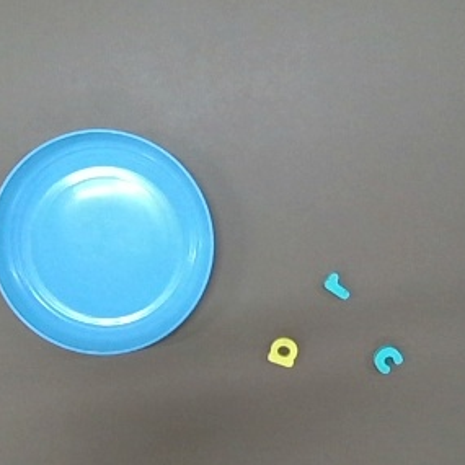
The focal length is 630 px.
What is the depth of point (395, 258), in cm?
57.5
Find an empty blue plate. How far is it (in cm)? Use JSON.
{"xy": [103, 242], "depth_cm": 57.2}
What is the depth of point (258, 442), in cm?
59.8
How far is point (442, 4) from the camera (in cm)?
54.7
